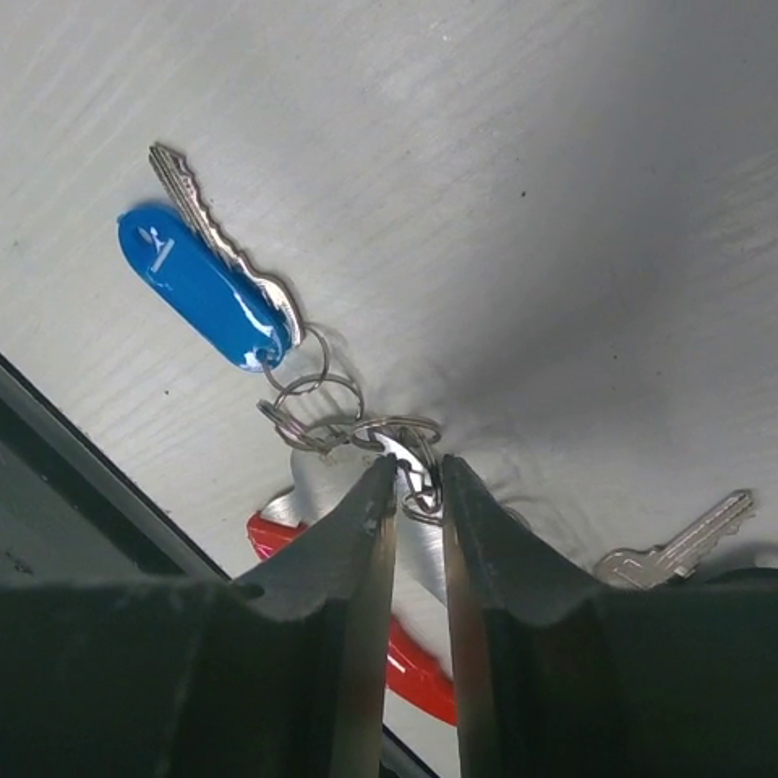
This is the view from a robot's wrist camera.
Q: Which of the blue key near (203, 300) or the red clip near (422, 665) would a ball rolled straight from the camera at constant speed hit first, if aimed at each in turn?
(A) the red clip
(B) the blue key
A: (B)
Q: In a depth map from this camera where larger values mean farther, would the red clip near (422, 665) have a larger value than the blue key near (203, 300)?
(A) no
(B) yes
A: (B)
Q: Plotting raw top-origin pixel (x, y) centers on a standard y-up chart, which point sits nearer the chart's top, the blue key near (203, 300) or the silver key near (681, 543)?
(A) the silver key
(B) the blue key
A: (A)
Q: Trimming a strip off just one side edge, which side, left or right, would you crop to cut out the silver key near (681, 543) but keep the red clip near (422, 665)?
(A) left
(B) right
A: (B)
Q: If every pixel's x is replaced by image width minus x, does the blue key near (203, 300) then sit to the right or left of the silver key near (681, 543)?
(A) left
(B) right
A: (B)
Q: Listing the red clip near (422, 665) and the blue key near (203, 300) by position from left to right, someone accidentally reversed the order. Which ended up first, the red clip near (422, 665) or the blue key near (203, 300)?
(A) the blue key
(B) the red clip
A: (B)
